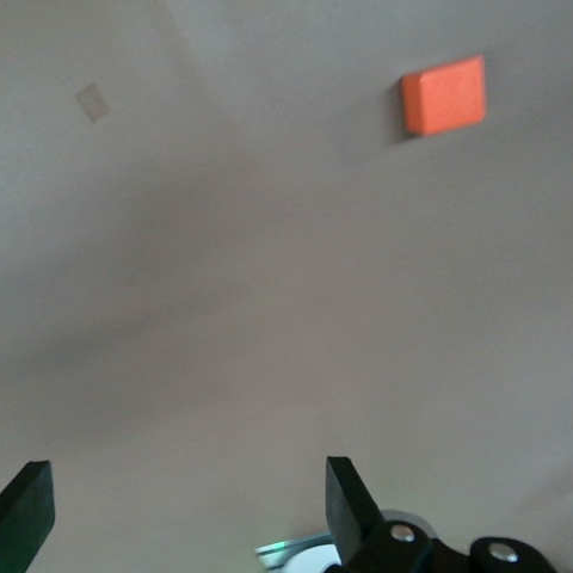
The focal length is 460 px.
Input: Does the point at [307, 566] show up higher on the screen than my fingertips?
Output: No.
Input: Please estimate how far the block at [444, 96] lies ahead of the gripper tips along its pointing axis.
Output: Along the tool axis, the block at [444, 96] sits beyond the tool tip by 229 millimetres.
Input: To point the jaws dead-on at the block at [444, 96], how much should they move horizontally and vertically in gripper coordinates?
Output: In the gripper's own frame, pointing the fingers straight at the block at [444, 96] calls for a shift of 192 millimetres right and 203 millimetres up.
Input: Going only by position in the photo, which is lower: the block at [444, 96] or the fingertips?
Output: In the photo, the fingertips appear lower than the block at [444, 96].
